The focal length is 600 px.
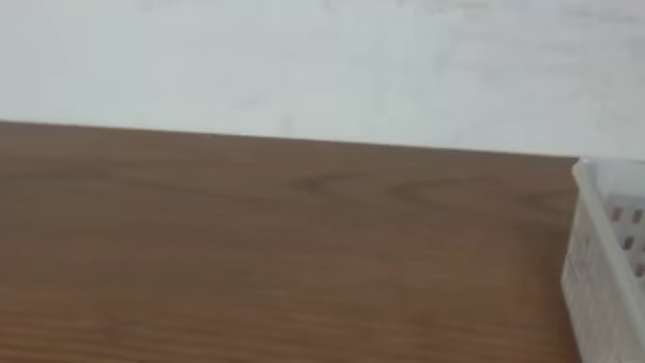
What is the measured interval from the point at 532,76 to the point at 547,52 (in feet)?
0.08

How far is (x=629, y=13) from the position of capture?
21.13 inches

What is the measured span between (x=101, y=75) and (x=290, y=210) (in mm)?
248

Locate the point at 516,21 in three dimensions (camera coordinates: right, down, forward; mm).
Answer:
(173, -142, 546)

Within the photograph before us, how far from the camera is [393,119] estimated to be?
1.960 ft

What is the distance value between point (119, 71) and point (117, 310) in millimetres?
296

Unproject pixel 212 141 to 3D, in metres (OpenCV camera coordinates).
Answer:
(-0.110, -0.039, 0.613)

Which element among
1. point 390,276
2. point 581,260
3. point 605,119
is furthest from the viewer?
point 605,119

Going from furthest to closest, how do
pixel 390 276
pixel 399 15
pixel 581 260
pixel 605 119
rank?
pixel 605 119, pixel 399 15, pixel 390 276, pixel 581 260

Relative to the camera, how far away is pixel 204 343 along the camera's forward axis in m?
0.35

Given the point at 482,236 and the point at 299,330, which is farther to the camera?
the point at 482,236

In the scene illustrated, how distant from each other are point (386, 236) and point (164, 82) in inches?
10.92

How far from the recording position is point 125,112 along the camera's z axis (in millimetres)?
613

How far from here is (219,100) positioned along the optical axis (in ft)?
1.97

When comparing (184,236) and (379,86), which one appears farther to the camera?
(379,86)

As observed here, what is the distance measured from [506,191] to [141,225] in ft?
1.03

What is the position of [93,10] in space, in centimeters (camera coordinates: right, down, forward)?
(-20.9, -15.5, 56.7)

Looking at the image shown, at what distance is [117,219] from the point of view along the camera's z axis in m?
0.47

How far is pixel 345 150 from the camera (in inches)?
23.82

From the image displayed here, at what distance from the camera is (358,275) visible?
1.373 feet

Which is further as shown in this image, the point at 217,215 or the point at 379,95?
the point at 379,95

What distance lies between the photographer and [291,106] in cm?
59.8

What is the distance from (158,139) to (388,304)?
0.33 m
